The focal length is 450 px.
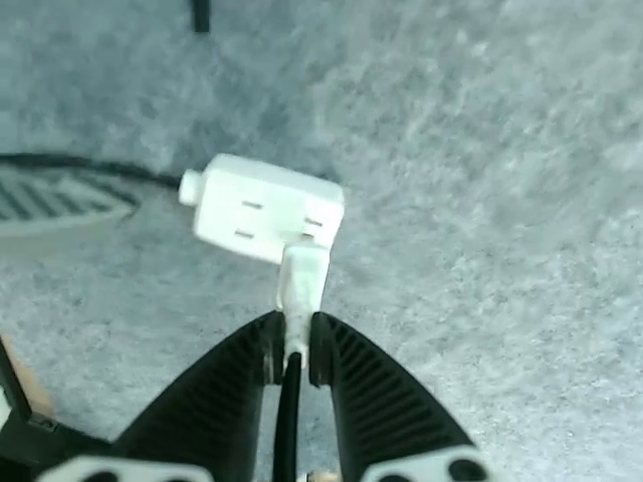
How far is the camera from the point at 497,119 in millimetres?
156

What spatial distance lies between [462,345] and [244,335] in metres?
0.13

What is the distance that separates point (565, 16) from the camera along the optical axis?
0.461 feet

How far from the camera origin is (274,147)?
0.16m

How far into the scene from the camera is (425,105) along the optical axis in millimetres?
154

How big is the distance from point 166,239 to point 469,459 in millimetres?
142

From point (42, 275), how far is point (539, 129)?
0.662 ft

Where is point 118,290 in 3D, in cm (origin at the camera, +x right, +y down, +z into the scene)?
(-9.1, 2.1, 19.4)

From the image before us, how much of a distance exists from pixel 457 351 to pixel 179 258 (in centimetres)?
13.1

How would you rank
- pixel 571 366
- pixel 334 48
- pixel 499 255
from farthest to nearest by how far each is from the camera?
pixel 571 366 → pixel 499 255 → pixel 334 48

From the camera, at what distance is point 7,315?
0.20 m

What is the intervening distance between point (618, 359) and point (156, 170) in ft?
0.72

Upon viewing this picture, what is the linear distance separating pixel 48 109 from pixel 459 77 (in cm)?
13.9

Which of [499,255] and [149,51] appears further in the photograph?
[499,255]

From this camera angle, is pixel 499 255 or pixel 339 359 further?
pixel 499 255

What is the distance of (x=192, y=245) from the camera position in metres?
0.18

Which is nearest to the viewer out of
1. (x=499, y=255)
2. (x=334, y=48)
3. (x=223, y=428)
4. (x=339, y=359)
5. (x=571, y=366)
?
(x=223, y=428)

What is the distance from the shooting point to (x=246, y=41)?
144mm

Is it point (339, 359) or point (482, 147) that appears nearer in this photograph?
point (339, 359)

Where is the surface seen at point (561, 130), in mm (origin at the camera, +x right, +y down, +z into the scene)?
(80, -39, 158)

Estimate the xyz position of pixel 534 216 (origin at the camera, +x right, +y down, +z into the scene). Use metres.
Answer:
(0.078, -0.010, 0.175)

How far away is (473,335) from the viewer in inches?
8.12

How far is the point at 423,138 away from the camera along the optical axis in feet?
0.52
